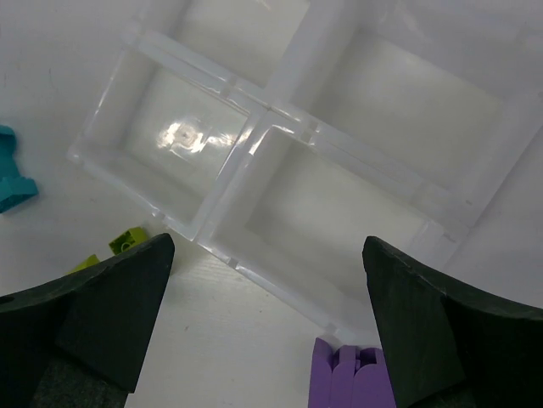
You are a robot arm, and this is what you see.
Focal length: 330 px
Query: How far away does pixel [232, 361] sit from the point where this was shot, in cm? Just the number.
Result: 34.9
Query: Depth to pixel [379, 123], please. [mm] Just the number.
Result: 302
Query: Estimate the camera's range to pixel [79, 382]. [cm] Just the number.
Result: 8.3
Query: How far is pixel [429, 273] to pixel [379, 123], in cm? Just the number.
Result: 22.8
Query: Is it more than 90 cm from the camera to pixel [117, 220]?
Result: No.
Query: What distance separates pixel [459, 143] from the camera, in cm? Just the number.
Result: 28.9
